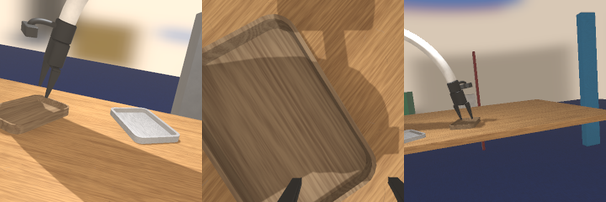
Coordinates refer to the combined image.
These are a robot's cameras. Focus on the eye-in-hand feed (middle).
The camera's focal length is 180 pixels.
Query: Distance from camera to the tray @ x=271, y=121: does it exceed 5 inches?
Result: Yes.
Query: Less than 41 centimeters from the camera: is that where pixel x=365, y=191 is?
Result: Yes.
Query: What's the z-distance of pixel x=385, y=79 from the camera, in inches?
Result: 7.5 inches.
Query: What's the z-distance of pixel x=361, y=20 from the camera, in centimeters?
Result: 19.9 centimeters.
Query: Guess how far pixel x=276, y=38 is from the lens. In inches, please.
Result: 7.8 inches.
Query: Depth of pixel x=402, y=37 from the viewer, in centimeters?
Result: 19.5 centimeters.
